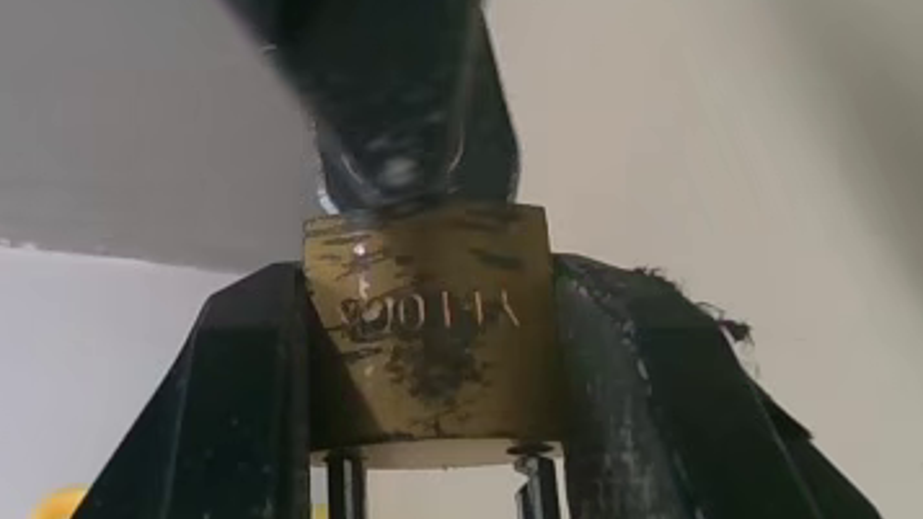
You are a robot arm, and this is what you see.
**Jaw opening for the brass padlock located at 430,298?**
2.0 centimeters.

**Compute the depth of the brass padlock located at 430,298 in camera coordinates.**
9.1 centimeters.

